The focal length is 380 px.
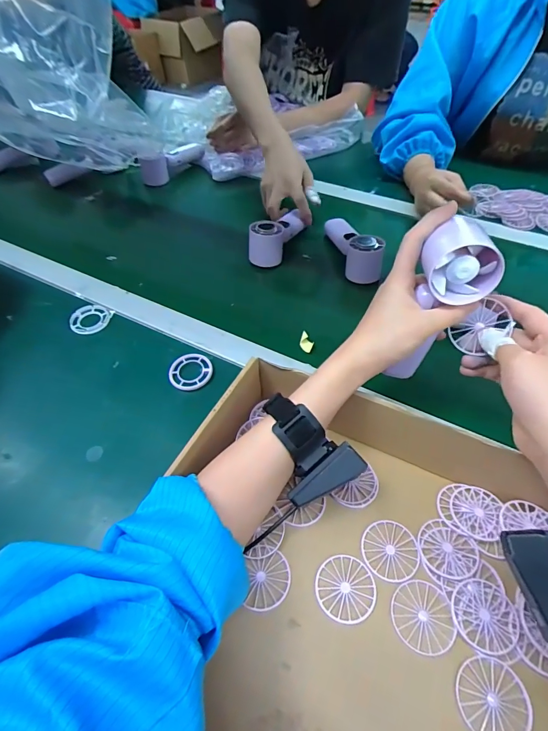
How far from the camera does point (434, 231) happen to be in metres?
0.321

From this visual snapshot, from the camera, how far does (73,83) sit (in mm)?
267

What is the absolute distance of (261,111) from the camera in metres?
0.721

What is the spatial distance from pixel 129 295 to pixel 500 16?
820 mm

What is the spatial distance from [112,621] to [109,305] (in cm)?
45.6

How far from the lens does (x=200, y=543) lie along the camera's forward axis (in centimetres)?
24.7

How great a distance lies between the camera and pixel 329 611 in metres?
0.313

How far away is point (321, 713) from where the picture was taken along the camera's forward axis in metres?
0.275

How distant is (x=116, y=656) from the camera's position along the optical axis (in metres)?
0.189

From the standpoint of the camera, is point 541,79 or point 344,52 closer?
point 541,79

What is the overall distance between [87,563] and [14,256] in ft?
1.983

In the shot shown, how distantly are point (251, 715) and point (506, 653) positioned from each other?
7.82 inches

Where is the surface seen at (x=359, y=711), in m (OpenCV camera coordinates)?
(0.062, 0.252, 0.277)

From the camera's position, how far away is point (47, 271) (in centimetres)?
62.3

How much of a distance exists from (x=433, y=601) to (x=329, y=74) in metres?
1.144

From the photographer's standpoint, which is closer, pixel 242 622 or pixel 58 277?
pixel 242 622

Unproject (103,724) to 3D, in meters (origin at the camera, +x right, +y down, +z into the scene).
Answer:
(-0.081, 0.172, 0.182)

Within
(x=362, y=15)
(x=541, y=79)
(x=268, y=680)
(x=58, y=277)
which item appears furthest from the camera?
(x=362, y=15)

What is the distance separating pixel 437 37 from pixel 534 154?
30.9 cm

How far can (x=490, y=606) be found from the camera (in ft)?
1.018

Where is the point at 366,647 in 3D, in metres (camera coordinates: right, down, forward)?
(0.073, 0.223, 0.300)

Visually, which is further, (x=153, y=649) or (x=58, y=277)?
(x=58, y=277)

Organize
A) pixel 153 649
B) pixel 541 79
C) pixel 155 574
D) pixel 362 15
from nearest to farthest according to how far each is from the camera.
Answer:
pixel 153 649 < pixel 155 574 < pixel 541 79 < pixel 362 15
